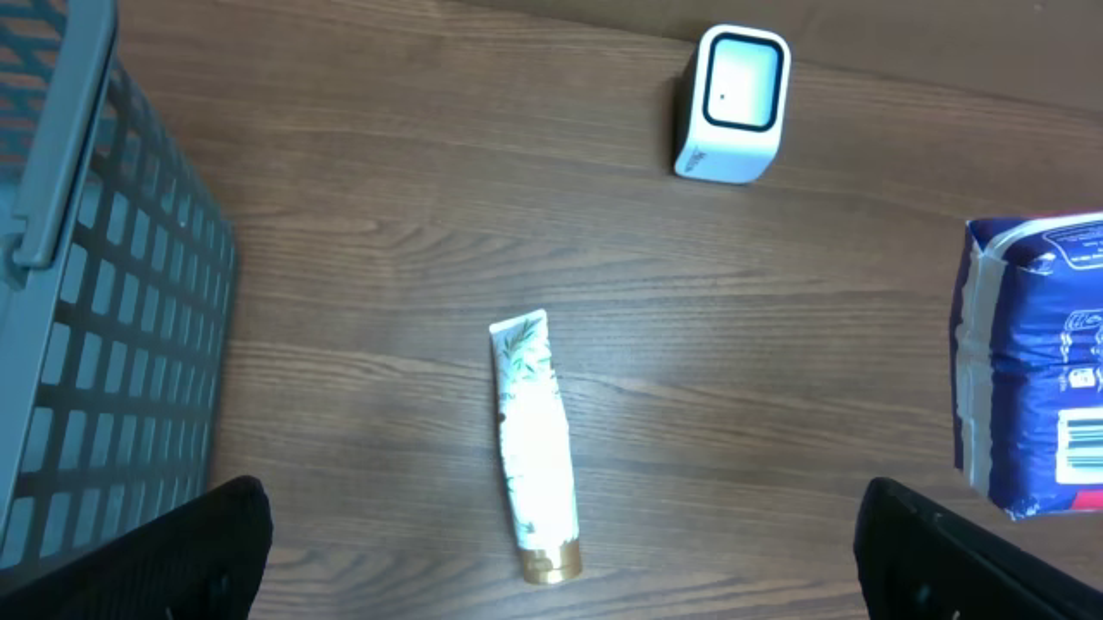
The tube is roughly 2.1 inches across.
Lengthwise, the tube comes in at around 8.3 inches.
